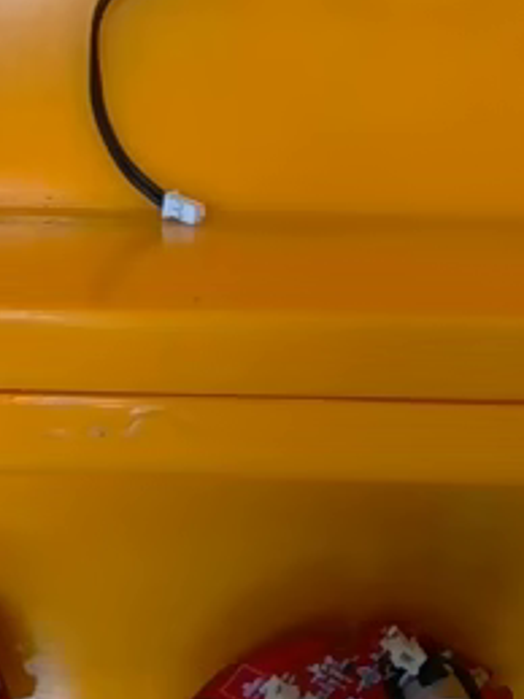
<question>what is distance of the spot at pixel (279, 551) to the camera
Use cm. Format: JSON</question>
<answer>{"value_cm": 26.6}</answer>
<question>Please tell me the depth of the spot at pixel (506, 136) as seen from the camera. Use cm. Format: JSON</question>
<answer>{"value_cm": 24.1}</answer>
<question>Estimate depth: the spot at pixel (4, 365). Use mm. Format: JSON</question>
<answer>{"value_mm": 180}</answer>
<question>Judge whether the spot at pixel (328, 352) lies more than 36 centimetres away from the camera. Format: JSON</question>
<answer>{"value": false}</answer>
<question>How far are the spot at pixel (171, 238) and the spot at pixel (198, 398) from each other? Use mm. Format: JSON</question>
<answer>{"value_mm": 51}</answer>
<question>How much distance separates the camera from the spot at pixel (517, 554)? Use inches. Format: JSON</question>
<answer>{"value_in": 10.7}</answer>
